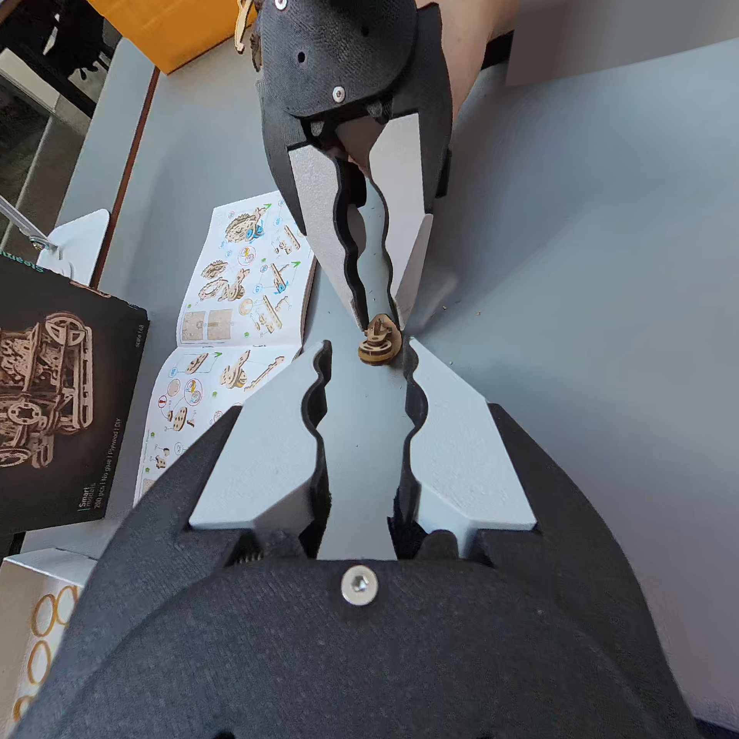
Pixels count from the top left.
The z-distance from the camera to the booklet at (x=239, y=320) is 259 mm.
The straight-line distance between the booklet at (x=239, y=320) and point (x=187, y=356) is 63 mm.
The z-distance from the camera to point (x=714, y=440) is 133 mm.
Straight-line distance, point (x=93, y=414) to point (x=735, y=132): 470 mm.
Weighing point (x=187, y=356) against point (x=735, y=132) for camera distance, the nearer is point (x=735, y=132).
